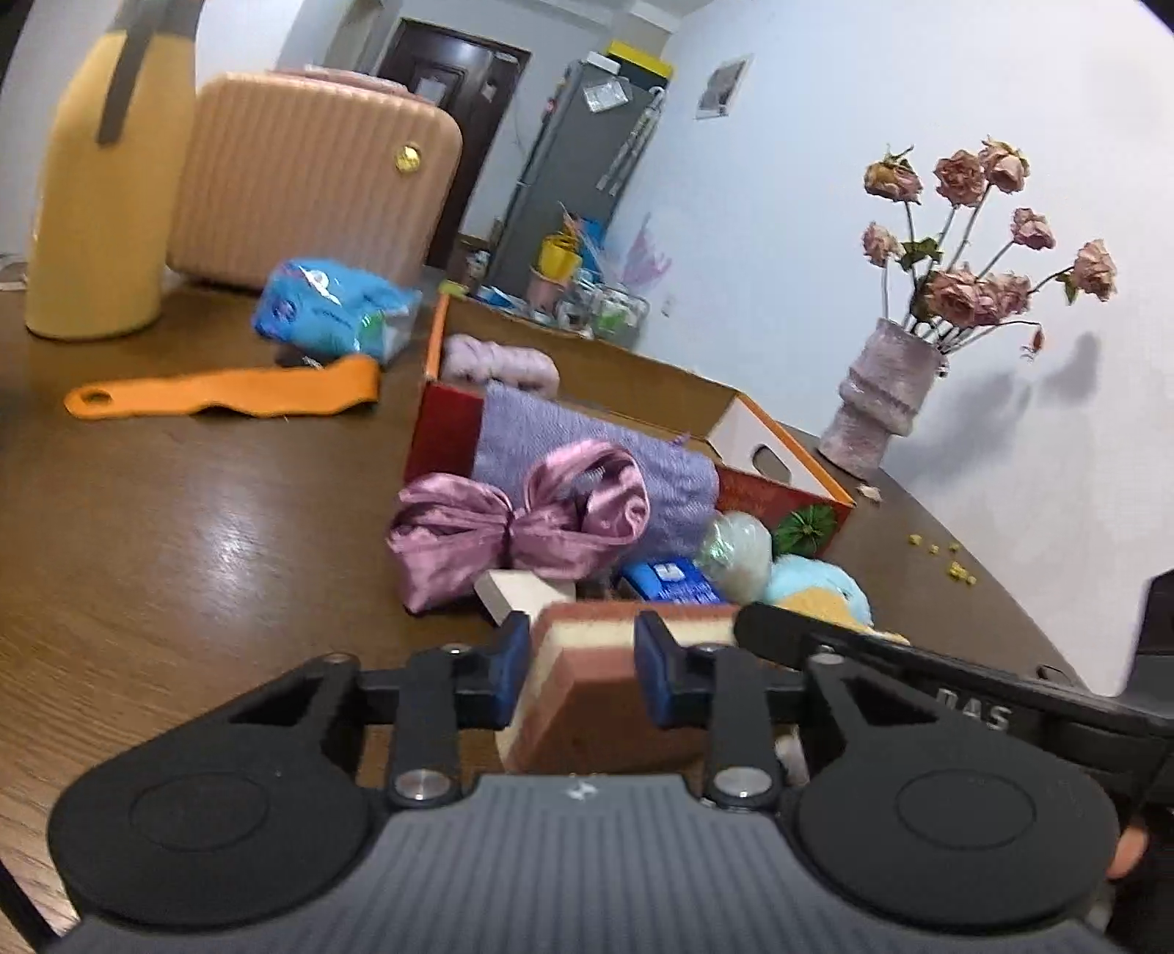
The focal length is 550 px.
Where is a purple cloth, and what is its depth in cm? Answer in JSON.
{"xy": [458, 528], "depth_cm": 23.5}
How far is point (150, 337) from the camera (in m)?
0.324
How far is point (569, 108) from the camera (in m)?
2.447
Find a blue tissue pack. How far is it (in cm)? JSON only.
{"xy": [320, 306], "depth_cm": 39.6}
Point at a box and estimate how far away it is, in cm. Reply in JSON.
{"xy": [743, 448], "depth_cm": 53.0}
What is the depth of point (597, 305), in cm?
205.1
